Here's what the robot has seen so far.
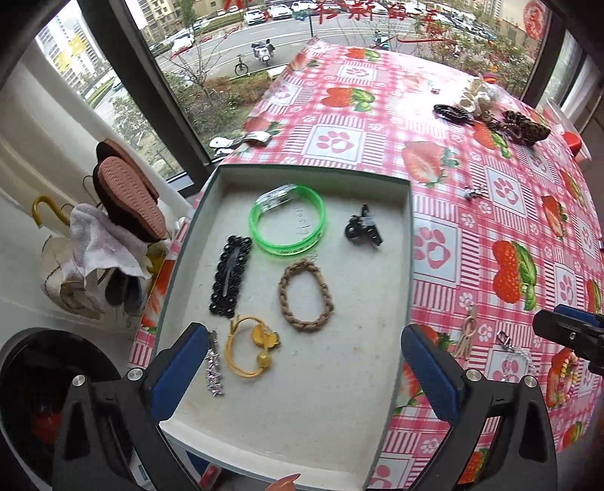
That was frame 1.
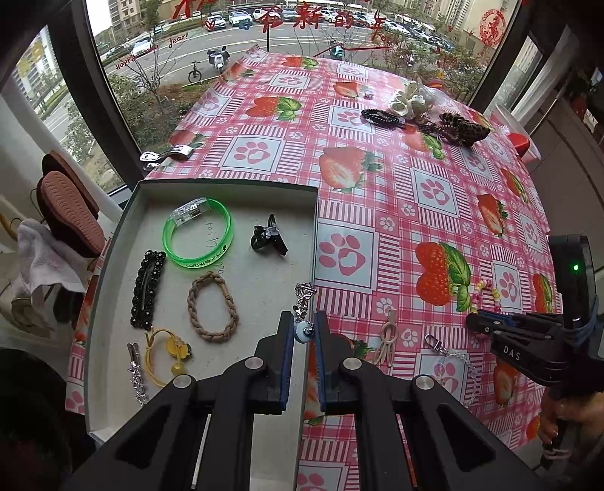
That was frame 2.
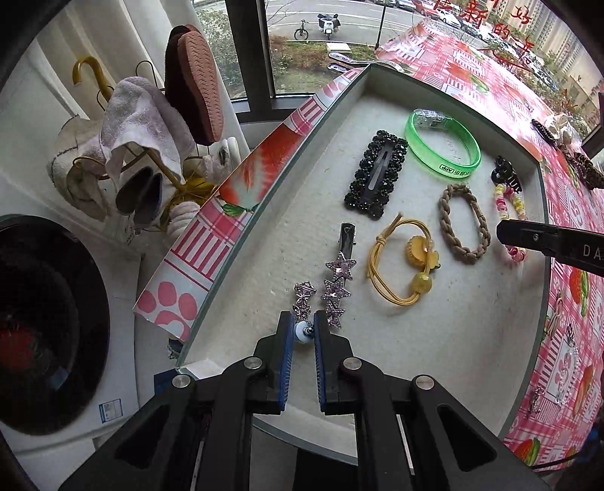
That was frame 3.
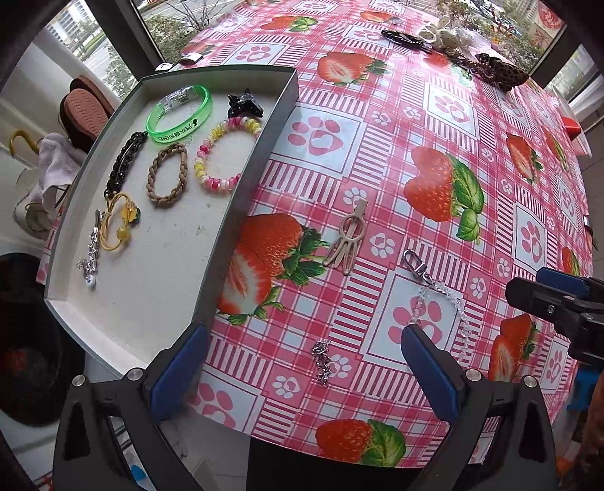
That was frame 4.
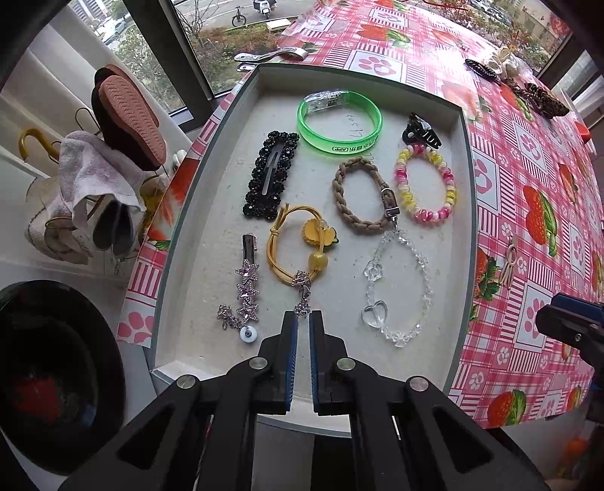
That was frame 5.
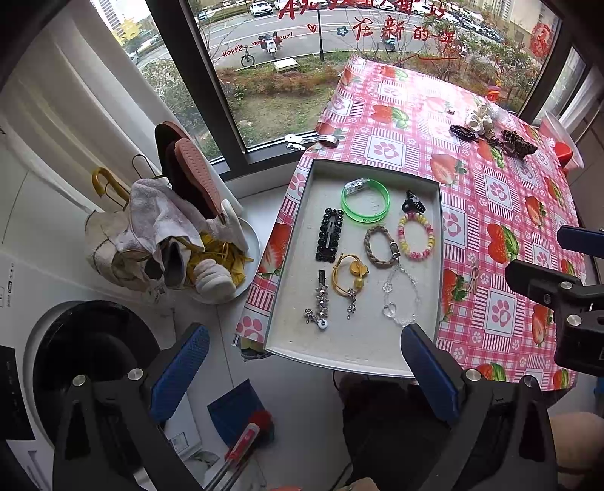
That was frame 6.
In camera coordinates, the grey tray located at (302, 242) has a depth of 343 mm.
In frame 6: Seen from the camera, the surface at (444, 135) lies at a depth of 398 mm.
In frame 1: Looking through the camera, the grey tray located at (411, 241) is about 187 mm away.
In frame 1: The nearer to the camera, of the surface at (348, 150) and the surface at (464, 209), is the surface at (464, 209).
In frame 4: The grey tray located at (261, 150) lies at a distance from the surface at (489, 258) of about 216 mm.
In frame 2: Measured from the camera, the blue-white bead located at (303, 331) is 121 mm away.
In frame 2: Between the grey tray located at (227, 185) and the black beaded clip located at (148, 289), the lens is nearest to the black beaded clip.
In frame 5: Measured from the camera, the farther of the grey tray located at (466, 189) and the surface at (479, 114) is the surface at (479, 114).
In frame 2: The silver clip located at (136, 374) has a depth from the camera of 160 mm.
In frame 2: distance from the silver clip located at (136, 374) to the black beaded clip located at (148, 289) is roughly 87 mm
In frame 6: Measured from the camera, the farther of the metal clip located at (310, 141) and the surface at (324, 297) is the metal clip located at (310, 141).
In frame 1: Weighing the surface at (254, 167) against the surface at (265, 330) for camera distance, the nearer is the surface at (265, 330).
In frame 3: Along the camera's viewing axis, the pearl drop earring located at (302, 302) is 136 mm out.
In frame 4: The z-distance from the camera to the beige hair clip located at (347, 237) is 165 mm.
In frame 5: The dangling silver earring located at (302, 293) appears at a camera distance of 166 mm.
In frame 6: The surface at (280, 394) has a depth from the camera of 776 mm.
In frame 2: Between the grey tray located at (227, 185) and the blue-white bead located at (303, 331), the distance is 173 mm.
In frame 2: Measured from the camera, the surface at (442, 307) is 222 mm away.
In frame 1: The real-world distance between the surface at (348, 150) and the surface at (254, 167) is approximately 122 mm.
